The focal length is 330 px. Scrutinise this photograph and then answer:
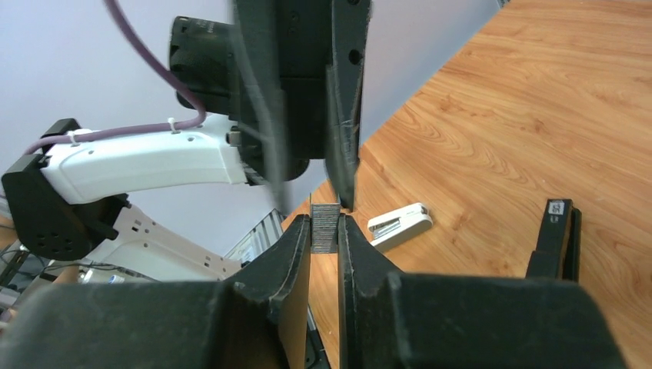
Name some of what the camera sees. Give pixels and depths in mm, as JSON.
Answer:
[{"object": "staples", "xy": [324, 227], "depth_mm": 138}]

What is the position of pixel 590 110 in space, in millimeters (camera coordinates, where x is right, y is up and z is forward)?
(363, 98, 443)

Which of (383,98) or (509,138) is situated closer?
(509,138)

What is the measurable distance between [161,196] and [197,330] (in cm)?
77.9

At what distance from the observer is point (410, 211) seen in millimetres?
515

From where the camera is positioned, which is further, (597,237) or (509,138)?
(509,138)

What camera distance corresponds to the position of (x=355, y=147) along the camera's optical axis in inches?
6.41

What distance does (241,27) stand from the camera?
15.7 centimetres

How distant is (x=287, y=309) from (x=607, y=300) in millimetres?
400

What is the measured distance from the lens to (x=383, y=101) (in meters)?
0.768

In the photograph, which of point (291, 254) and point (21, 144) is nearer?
point (291, 254)

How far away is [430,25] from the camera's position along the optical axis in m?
0.712

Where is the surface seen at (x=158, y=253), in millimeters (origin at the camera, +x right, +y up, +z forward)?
(-203, -87, 406)

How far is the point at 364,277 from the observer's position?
78mm

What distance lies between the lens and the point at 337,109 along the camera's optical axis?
0.154 m

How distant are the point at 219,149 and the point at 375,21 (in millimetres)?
524

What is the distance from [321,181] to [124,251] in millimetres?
496

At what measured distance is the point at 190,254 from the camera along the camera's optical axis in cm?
44.1
